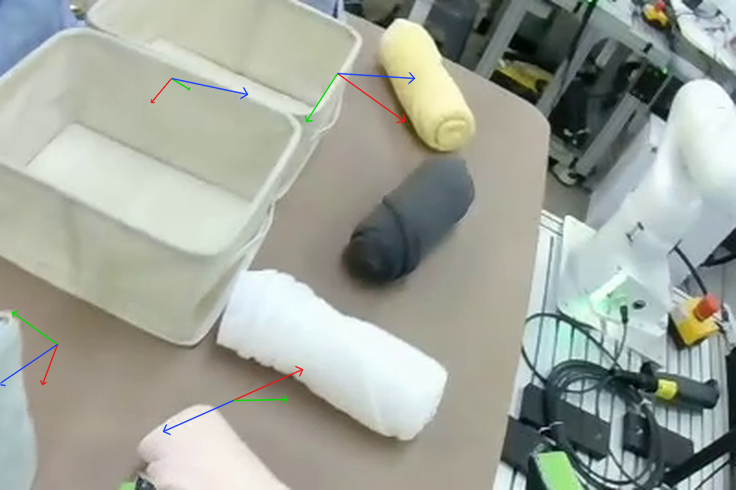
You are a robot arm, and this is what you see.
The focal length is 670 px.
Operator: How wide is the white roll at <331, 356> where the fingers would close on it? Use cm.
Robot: Roughly 7.7 cm.
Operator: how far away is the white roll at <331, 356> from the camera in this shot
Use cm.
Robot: Roughly 58.1 cm.
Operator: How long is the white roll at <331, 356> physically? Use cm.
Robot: Roughly 21.0 cm.
